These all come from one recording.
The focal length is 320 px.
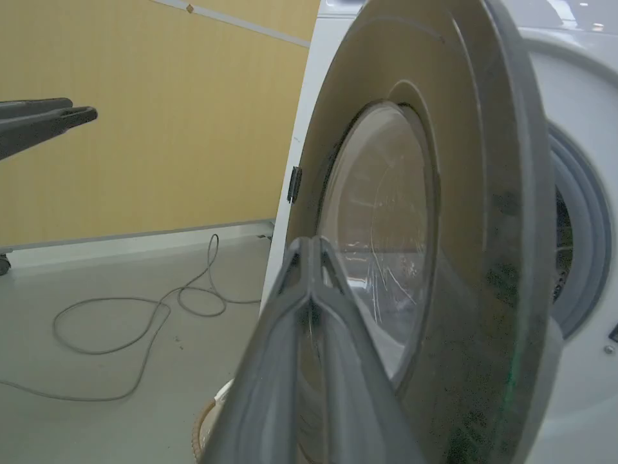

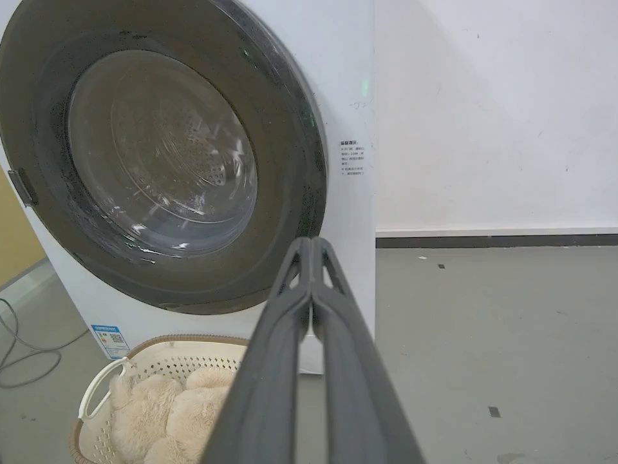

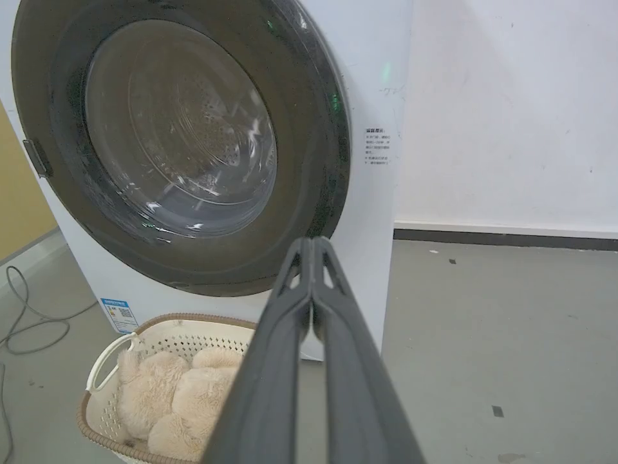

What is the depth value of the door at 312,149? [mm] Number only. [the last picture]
374
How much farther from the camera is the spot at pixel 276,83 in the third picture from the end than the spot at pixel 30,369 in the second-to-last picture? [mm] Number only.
337
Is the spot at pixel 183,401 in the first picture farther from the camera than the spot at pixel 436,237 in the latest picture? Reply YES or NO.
NO
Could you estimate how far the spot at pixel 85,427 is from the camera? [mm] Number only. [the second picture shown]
464
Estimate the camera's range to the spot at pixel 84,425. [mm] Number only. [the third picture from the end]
574
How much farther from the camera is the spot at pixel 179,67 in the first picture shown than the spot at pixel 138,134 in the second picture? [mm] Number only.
409
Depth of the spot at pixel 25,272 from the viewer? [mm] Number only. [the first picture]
908
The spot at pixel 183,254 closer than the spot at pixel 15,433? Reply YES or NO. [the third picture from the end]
NO
